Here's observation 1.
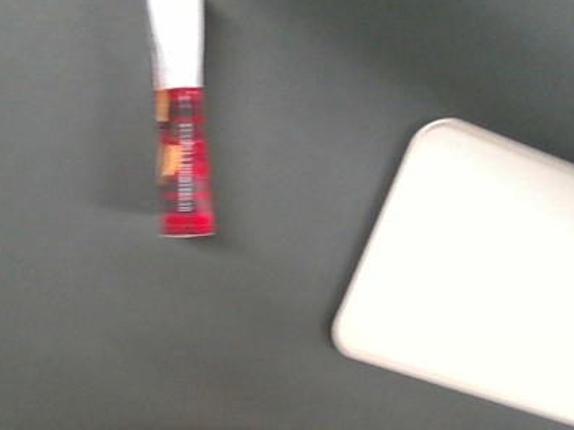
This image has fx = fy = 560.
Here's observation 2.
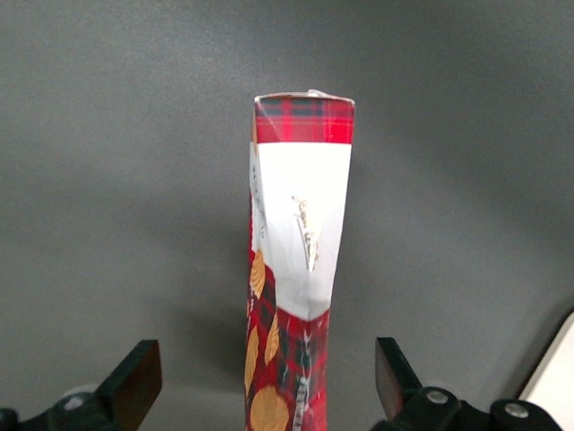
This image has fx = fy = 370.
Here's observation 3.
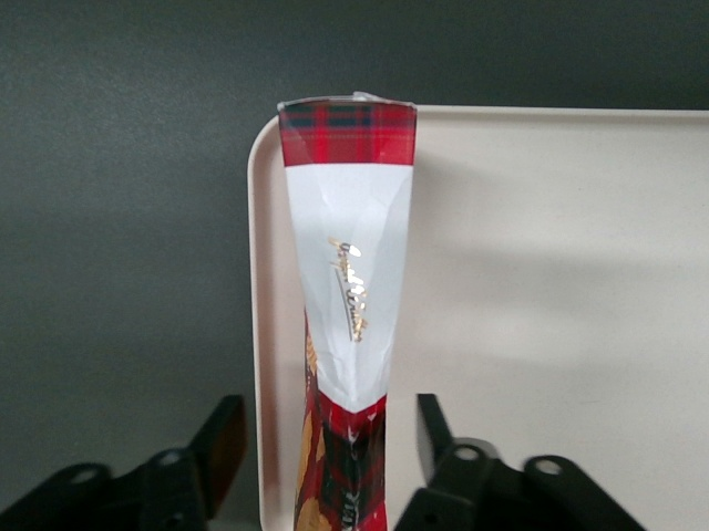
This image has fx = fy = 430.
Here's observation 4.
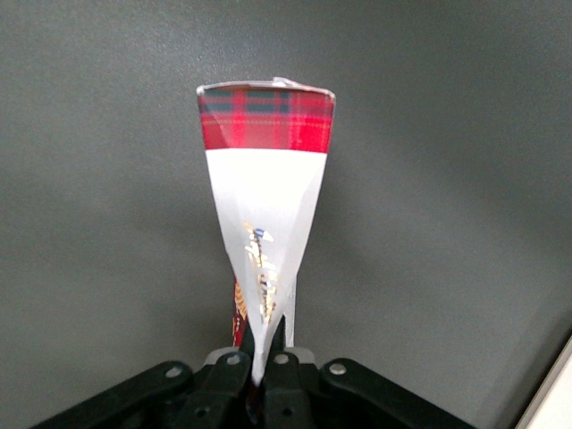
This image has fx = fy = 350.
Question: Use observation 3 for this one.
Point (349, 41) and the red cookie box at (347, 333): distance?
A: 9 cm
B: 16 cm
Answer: B

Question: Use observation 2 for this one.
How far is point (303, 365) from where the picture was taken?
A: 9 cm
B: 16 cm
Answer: B

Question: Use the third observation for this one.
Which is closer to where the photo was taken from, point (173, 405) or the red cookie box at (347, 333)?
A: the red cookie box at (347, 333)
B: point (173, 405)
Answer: A

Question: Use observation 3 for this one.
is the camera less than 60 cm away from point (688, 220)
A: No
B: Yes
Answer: B

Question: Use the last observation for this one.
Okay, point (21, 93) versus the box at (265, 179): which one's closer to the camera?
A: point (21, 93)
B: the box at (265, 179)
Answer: B

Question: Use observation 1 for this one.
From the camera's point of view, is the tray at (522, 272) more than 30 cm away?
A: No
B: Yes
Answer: B

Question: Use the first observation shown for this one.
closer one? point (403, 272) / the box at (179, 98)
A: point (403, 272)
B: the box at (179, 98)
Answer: B

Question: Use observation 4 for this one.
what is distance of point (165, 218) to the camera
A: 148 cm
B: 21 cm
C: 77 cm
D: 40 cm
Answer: B

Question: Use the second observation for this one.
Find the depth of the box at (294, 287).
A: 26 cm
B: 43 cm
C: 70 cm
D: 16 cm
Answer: D

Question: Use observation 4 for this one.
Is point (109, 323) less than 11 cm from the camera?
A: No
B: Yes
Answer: A

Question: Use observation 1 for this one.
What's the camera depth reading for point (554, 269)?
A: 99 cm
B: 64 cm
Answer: B

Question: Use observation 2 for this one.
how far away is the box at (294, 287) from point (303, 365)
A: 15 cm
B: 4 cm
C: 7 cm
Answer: B

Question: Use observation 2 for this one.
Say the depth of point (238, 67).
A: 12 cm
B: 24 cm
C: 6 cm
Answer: B

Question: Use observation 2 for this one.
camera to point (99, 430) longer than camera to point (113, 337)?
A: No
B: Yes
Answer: A

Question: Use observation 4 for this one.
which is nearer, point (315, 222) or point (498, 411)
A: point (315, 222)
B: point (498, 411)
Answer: A

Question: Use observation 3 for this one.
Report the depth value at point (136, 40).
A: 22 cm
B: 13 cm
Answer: A

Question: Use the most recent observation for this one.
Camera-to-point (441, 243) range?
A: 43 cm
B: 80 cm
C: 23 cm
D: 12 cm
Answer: C

